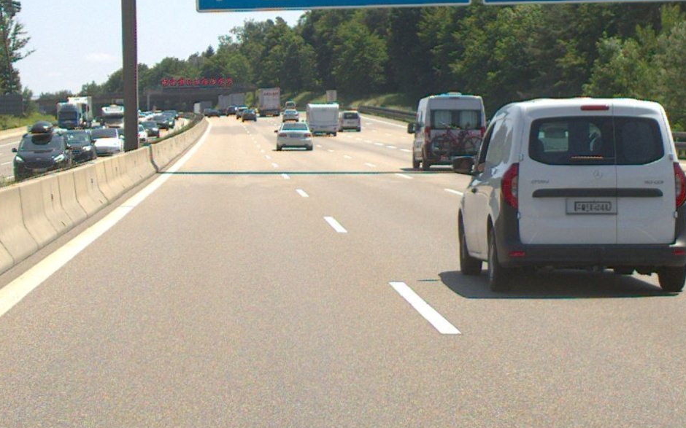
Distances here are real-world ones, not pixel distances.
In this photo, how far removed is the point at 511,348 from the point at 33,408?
4.73 metres

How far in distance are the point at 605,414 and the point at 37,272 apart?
12.8m

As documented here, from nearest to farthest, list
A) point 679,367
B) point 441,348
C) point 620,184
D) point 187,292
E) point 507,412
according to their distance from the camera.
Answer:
point 507,412, point 679,367, point 441,348, point 620,184, point 187,292

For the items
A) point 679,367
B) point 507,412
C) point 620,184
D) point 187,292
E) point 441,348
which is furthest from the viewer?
point 187,292

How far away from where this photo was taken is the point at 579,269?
2145 centimetres

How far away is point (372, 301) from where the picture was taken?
21.5 metres

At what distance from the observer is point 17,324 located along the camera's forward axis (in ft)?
62.2

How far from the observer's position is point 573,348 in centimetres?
1710

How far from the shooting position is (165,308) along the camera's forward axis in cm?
2066

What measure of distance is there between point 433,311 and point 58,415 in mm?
7466

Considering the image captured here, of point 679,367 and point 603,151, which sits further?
point 603,151

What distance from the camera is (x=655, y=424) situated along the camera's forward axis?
12.9 m

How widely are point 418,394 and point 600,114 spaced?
776 cm

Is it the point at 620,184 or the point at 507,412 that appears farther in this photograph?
the point at 620,184

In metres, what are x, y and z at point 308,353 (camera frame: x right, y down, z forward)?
(-0.23, 0.93, 16.74)

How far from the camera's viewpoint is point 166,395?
1412 centimetres

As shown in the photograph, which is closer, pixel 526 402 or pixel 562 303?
pixel 526 402

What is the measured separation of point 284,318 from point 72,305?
2.10 metres

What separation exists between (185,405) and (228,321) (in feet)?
18.1

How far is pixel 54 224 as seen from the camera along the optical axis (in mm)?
31345

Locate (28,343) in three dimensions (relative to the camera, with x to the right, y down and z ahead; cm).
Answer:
(-219, 90, 1737)

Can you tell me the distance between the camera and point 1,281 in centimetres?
2344

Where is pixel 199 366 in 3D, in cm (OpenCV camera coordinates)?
(-91, 96, 1579)
